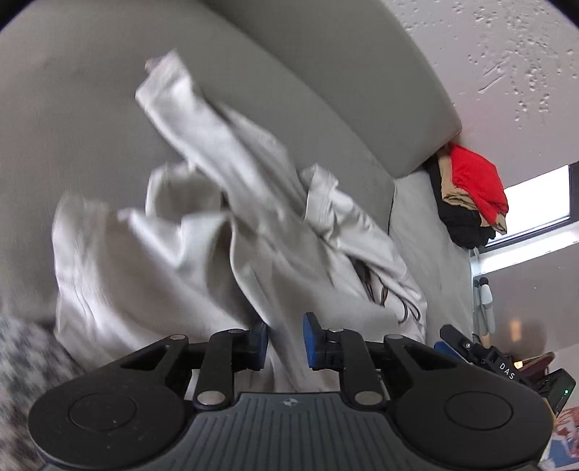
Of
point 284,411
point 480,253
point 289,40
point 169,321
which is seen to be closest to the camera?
point 284,411

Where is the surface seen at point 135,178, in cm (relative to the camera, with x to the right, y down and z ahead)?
(-11.4, -5.5, 17.4)

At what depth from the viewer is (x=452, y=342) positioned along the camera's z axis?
0.243 m

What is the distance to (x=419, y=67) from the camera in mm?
432

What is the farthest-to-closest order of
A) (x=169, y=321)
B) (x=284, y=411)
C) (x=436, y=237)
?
(x=436, y=237)
(x=169, y=321)
(x=284, y=411)

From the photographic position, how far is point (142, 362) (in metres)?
0.076

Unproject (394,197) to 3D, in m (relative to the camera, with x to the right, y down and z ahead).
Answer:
(0.232, -0.122, 0.555)

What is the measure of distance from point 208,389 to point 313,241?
0.759 ft

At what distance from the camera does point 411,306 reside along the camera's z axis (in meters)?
0.311

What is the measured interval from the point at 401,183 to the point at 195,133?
0.506 m

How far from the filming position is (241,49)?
0.338 meters

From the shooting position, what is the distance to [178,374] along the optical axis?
0.076 meters

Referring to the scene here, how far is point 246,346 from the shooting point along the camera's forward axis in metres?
0.097

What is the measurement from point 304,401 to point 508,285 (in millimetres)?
1592

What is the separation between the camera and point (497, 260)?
3.512 feet

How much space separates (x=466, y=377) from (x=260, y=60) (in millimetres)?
470

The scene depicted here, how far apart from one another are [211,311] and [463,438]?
14.2 centimetres

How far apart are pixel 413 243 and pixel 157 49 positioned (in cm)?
52.2

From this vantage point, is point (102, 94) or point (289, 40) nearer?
point (102, 94)

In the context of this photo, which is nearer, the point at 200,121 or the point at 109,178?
the point at 109,178

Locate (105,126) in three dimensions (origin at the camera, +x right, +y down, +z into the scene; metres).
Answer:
(-0.148, -0.102, 0.165)

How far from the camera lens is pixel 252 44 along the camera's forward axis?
1.195 ft

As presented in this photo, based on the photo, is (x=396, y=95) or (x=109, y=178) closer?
(x=109, y=178)
